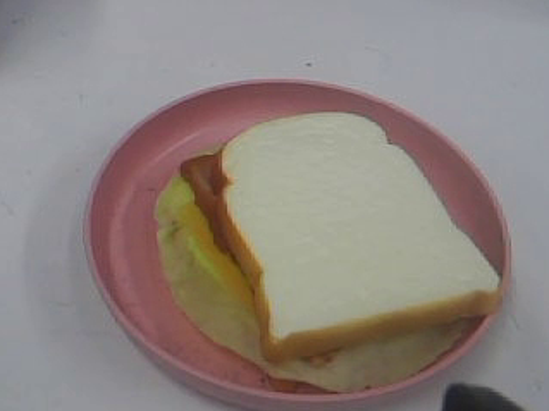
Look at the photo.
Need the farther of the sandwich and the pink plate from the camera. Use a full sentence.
Given the sandwich and the pink plate, the farther one from the lens is the pink plate.
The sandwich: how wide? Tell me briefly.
The sandwich measures 131 millimeters across.
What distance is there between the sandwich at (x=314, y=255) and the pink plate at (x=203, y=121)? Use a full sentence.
The actual distance between the sandwich at (x=314, y=255) and the pink plate at (x=203, y=121) is close to 134 millimeters.
